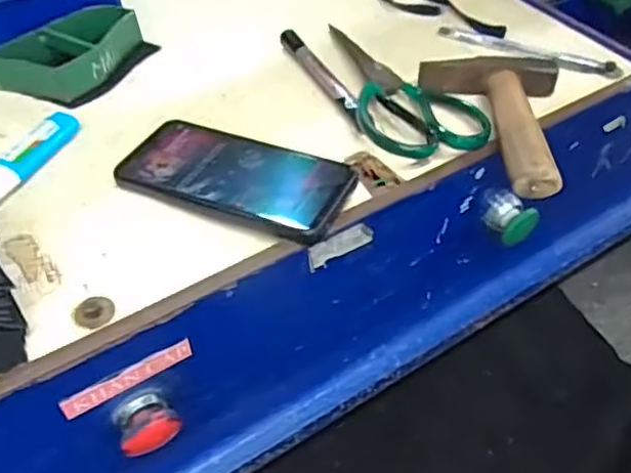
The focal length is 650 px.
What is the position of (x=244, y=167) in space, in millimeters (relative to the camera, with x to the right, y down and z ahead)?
(-50, -49, 455)

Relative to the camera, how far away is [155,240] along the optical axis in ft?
1.403

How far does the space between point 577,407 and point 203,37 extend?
50.3cm

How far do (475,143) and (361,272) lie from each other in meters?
0.127

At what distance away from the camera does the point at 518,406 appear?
64.0cm

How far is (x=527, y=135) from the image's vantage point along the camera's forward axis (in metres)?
0.445

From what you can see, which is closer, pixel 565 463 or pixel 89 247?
pixel 89 247

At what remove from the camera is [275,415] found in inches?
21.26

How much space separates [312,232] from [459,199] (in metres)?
0.144

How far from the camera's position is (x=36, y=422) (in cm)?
38.0

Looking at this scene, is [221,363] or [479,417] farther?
[479,417]

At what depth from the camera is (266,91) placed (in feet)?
1.778

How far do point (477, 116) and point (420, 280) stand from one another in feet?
0.473

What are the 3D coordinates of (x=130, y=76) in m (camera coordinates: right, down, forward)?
(-0.155, -0.135, 0.549)

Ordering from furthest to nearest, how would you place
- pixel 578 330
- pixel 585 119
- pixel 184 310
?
pixel 578 330 > pixel 585 119 > pixel 184 310

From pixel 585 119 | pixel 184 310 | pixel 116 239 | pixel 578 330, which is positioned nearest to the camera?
pixel 184 310

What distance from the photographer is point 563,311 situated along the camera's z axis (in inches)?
27.94

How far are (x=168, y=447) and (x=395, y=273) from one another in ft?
0.719

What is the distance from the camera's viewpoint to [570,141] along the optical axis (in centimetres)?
53.8

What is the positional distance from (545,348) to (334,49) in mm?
373

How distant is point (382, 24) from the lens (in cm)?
61.0

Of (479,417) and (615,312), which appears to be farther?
(615,312)

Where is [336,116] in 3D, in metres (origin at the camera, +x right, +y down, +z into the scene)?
(0.017, -0.096, 0.516)
